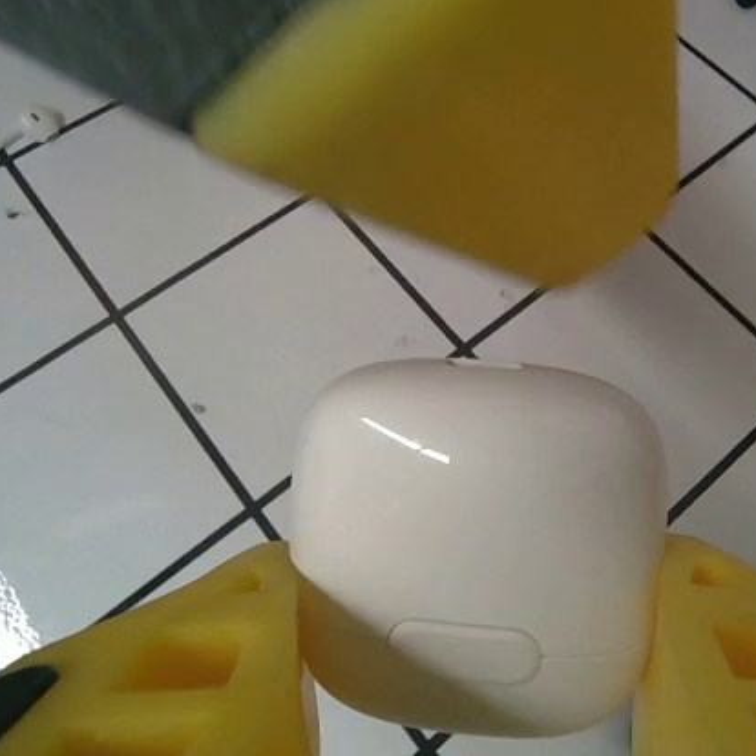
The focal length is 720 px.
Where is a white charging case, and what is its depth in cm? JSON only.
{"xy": [483, 501], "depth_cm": 7.5}
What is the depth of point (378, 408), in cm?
7.8
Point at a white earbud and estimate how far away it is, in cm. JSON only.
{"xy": [41, 125], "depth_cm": 32.9}
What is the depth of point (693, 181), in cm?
33.3
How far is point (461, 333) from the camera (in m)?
0.294
